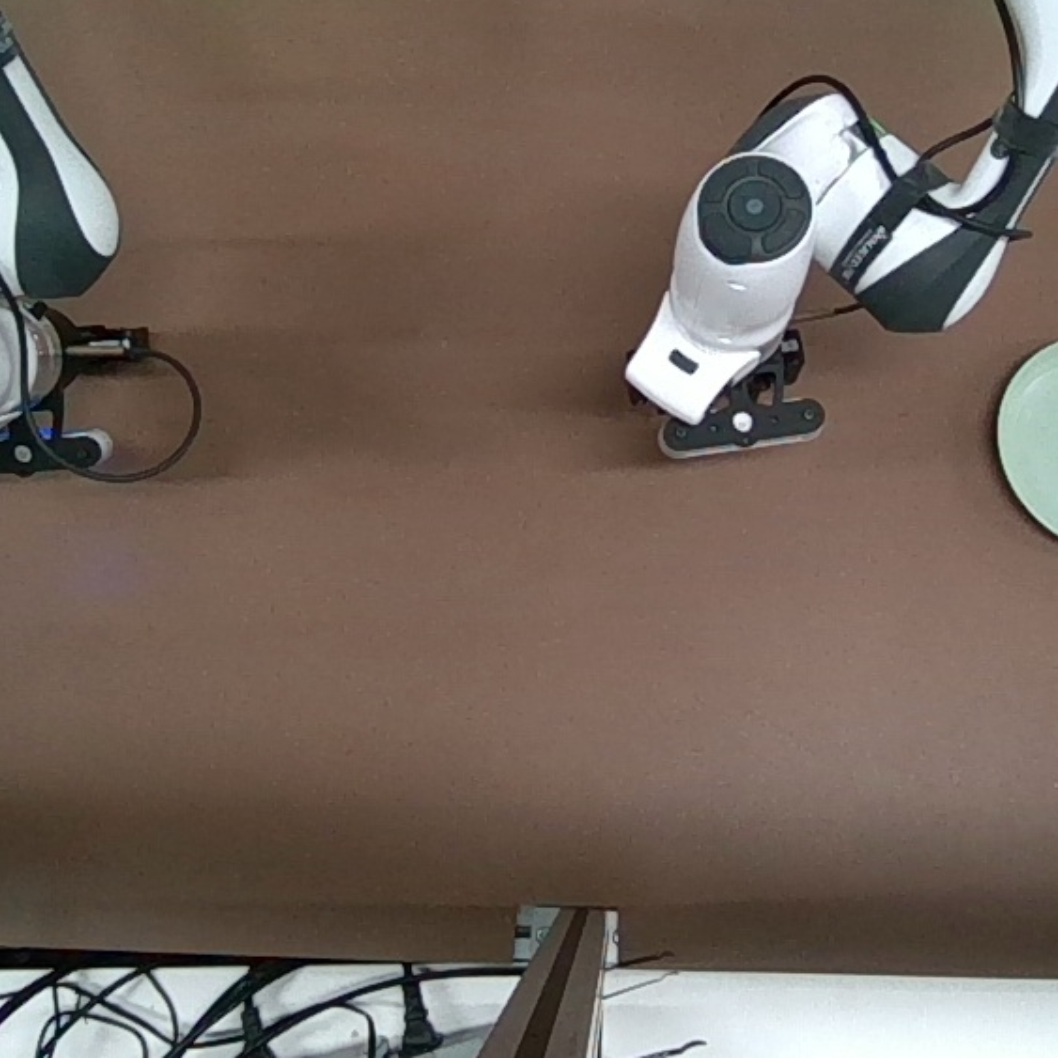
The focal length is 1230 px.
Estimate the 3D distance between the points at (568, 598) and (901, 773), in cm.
30.8
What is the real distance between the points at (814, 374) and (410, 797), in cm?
50.3
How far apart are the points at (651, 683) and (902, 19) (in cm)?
70.1
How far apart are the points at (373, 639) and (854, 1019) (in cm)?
48.4
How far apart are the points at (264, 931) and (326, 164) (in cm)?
67.7
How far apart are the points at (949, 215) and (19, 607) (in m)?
0.823
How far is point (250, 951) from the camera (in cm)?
95.7
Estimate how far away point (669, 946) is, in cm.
95.0
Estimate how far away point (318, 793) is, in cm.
99.6
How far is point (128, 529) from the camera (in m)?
1.064
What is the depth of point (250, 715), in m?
1.017
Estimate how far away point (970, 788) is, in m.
0.996
